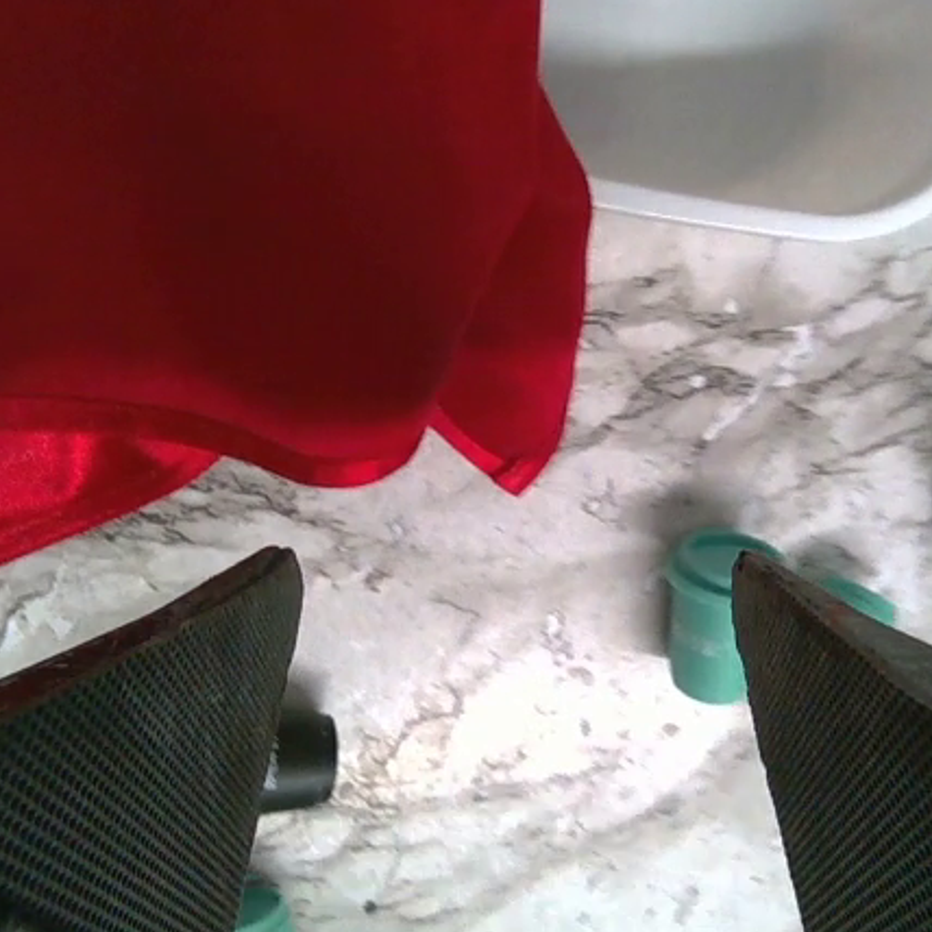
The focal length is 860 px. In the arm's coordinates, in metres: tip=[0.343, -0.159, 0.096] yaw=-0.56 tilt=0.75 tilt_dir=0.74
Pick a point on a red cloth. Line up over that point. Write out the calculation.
Red cloth: pixel (177, 205)
Going straight down, the gripper lands at: (420, 477)
Offset right in the picture ≈ -0.054 m
Offset up in the picture ≈ 0.067 m
Picture right, in the arm's axes = (cos(yaw), sin(yaw)) = (cos(-0.56), sin(-0.56)) = (0.847, -0.531)
Picture up, in the arm's axes = (-sin(yaw), cos(yaw)) = (0.531, 0.847)
Move = offset right × picture right + offset up × picture up = -0.054 × (0.847, -0.531) + 0.067 × (0.531, 0.847) = (-0.010, 0.085) m
Goal = tip + move = (0.343, -0.159) + (-0.010, 0.085) = (0.333, -0.074) m
Length of the move = √((-0.010)² + 0.085²) = 0.086 m
Lined up to begin with (within 0.02 m)? 0.086 ≥ 0.02, so no
